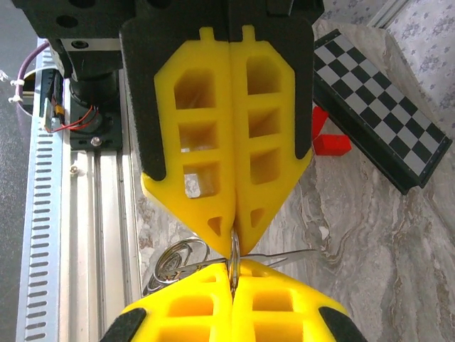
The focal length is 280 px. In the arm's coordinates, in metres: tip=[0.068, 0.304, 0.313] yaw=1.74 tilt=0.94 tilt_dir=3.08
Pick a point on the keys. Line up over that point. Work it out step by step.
Keys: pixel (172, 261)
Spot straight below the gripper: (162, 303)
Offset right in the image ~ 0.009 m
Offset up in the image ~ 0.051 m
Image right, in the arm's axes = (cos(yaw), sin(yaw)) = (cos(1.74), sin(1.74)) = (-0.168, 0.986)
Image up, in the arm's axes = (-sin(yaw), cos(yaw)) = (-0.986, -0.168)
Move = offset right * image right + offset up * image up = 0.009 * (-0.168, 0.986) + 0.051 * (-0.986, -0.168) = (-0.052, 0.000) m
Goal = tip + move = (0.068, 0.304) + (-0.052, 0.000) = (0.016, 0.304) m
Length of the move = sqrt((-0.052)**2 + 0.000**2) = 0.052 m
Lined up already (within 0.02 m)? 0.052 >= 0.02, so no
